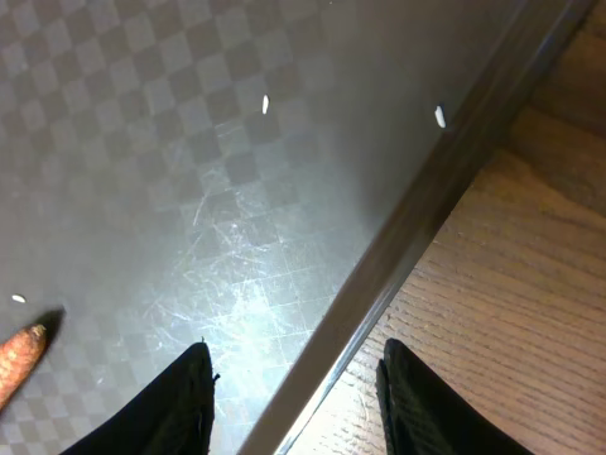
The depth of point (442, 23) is 0.132 metres.
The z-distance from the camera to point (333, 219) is 0.153 metres.
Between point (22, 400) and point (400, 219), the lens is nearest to point (400, 219).
